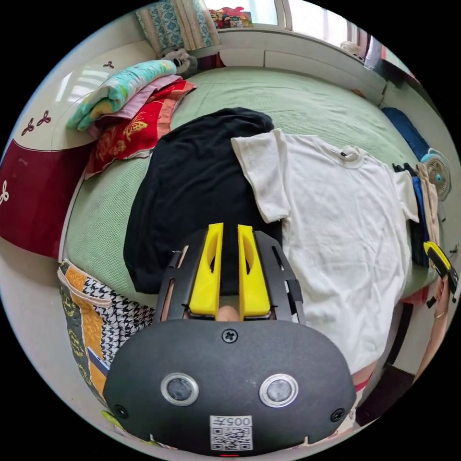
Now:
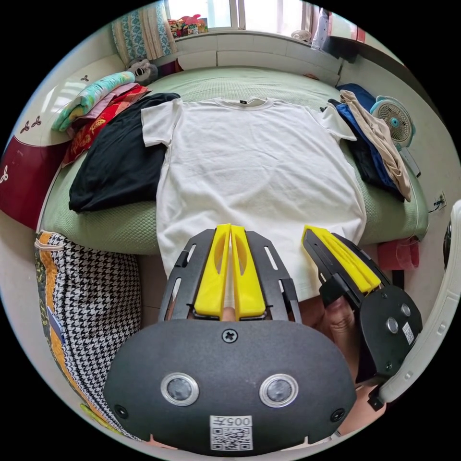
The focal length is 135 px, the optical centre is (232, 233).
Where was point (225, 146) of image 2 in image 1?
[340, 230]
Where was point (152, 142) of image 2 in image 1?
[273, 216]
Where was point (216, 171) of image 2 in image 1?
[334, 264]
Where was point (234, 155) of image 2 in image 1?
[347, 245]
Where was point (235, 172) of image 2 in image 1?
[347, 266]
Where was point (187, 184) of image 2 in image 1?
[310, 278]
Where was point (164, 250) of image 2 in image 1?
hidden
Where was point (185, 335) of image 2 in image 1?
on the gripper
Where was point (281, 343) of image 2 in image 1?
on the gripper
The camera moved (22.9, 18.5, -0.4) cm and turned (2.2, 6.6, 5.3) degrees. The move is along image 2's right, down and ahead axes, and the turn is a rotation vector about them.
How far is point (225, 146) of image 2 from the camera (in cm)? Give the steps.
In image 1: (340, 230)
Lens distortion: too large to triangulate
Depth ≈ 27.9 cm
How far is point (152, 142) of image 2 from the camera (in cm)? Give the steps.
In image 1: (273, 216)
Lens distortion: too large to triangulate
Depth ≈ 23.9 cm
